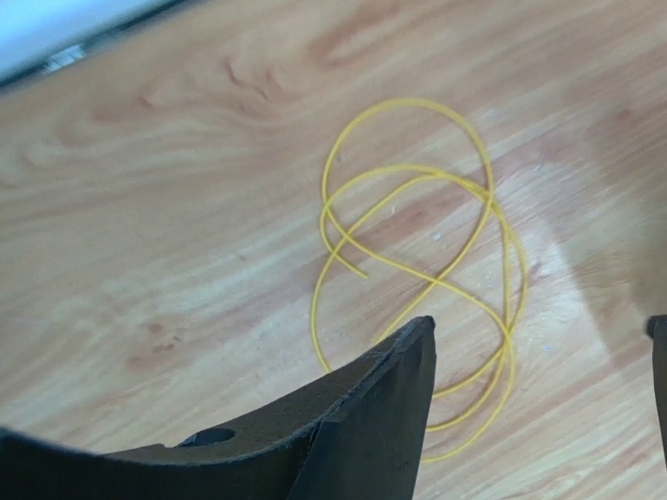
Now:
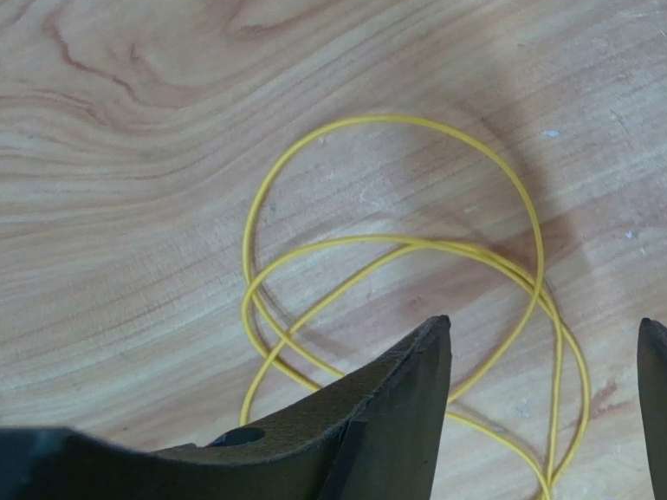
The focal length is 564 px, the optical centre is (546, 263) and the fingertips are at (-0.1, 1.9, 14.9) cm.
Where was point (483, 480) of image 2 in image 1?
[466, 335]
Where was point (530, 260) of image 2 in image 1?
[484, 184]
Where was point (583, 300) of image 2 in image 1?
[516, 207]
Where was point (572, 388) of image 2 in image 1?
[515, 266]
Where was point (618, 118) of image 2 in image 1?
[525, 103]
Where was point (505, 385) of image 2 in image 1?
[475, 265]
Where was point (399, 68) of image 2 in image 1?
[409, 80]
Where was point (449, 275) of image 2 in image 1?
[439, 195]
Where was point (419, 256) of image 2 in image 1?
[422, 184]
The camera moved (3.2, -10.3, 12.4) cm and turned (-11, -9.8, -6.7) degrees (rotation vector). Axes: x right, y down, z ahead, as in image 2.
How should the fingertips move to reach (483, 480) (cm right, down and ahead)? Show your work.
In image 1: (466, 335)
Lens distortion: small
Corrected for the turn = (466, 335) rotated by (11, 9.8, 6.7) degrees = (562, 222)
Parallax in y = 222 − 480 = -258 px
Pixels from centre = 222 − 263 = -41 px
Depth = (focal length × move down − pixels from centre × move ahead) / parallax = (564 × (-10.3) − (-41) × 12.4) / (-258) = (-5809.2 − (-508.4)) / (-258) = -5300.8 / (-258) = 20.5 cm
Right of the camera = (x − centre x) × depth / focal length = (483 − 546) × 20.5 / 564 = -2.3 cm
Down from the camera = (y − centre y) × depth / focal length = (480 − 263) × 20.5 / 564 = 7.9 cm
Offset = (right, down, depth) − fingertips = (-2.3, 7.9, 20.5) − (-0.1, 1.9, 14.9) = (-2.2, 6.0, 5.6) cm
Is that point where the fingertips would close? no
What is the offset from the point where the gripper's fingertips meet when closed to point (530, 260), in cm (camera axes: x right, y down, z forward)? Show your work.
In image 1: (484, 184)
Lens distortion: small
Corrected for the turn = (484, 184) rotated by (11, 9.8, 6.7) degrees = (597, 68)
Parallax in y = 68 − 260 = -192 px
Pixels from centre = 68 − 263 = -195 px
Depth = (focal length × move down − pixels from centre × move ahead) / parallax = (564 × (-10.3) − (-195) × 12.4) / (-192) = (-5809.2 − (-2418)) / (-192) = -3391.2 / (-192) = 17.7 cm
Right of the camera = (x − centre x) × depth / focal length = (530 − 546) × 17.7 / 564 = -0.5 cm
Down from the camera = (y − centre y) × depth / focal length = (260 − 263) × 17.7 / 564 = -0.1 cm
Offset = (right, down, depth) − fingertips = (-0.5, -0.1, 17.7) − (-0.1, 1.9, 14.9) = (-0.4, -2.0, 2.8) cm
Is that point where the fingertips would close? no
